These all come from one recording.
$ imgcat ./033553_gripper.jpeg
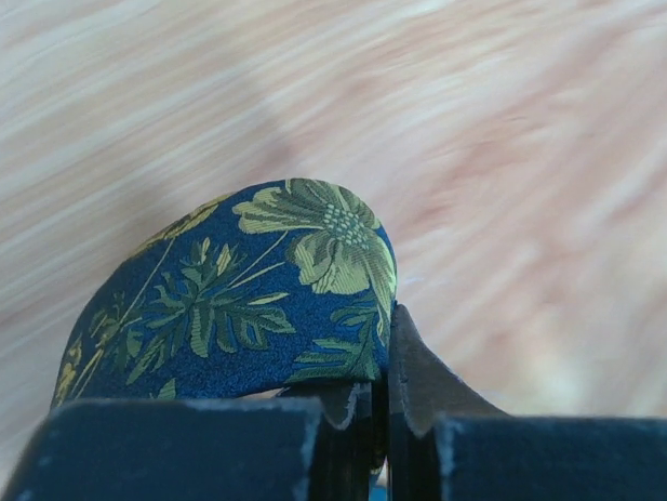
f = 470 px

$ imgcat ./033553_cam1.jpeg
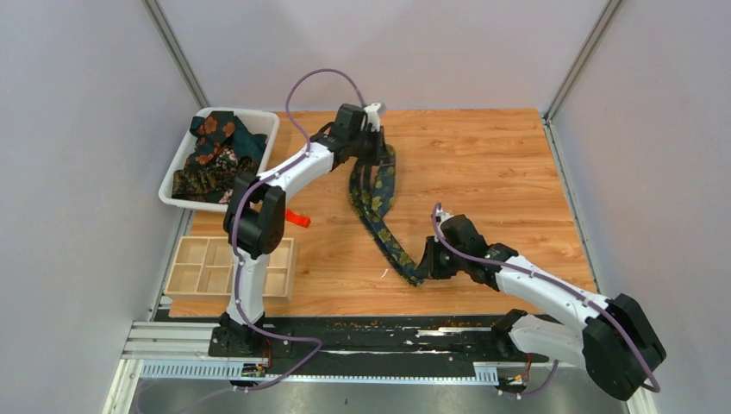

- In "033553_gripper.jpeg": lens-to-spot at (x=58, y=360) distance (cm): 21.6
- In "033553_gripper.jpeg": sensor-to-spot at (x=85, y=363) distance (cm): 10.8
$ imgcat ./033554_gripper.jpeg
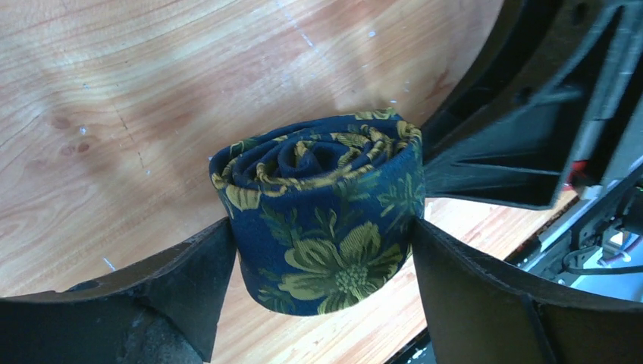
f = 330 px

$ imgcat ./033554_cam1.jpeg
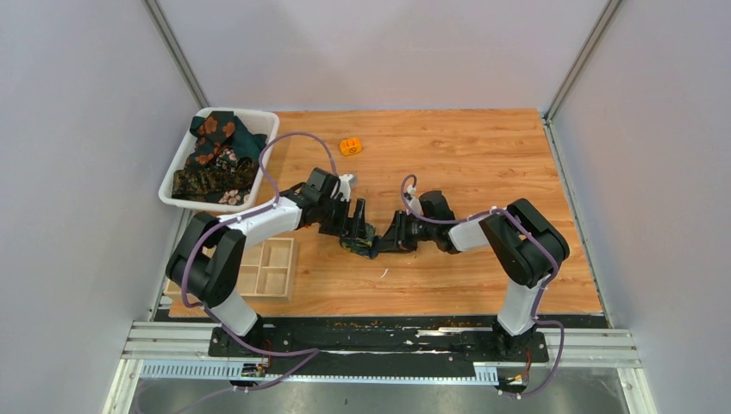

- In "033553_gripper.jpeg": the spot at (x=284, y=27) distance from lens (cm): 25.2
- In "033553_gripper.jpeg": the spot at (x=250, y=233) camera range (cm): 11.1
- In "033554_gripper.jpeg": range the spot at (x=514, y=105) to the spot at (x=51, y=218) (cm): 20.1
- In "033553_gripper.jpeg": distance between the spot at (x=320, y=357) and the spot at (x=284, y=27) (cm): 21.2
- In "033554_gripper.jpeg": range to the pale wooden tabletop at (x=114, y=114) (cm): 13.2
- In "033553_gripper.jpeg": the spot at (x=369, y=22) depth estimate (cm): 27.1
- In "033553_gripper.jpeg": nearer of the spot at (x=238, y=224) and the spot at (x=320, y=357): spot at (x=320, y=357)
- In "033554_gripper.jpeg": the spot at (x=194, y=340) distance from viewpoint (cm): 9.8
